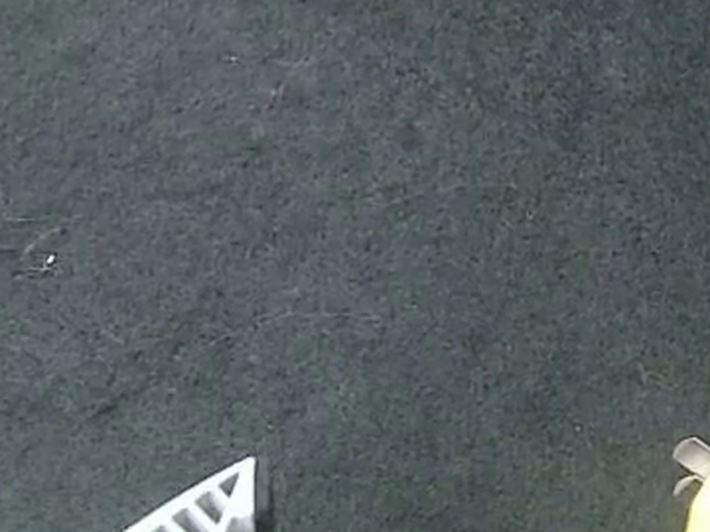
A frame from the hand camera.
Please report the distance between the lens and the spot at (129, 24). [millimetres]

Approximately 209 mm.

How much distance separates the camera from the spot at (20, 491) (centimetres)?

Approximately 16.7 cm.

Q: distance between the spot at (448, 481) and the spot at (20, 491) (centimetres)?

Approximately 8.3 cm.

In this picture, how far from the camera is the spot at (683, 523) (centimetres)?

Approximately 17.3 cm.

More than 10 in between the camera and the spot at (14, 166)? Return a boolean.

False

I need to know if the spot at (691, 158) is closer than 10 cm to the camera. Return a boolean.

False

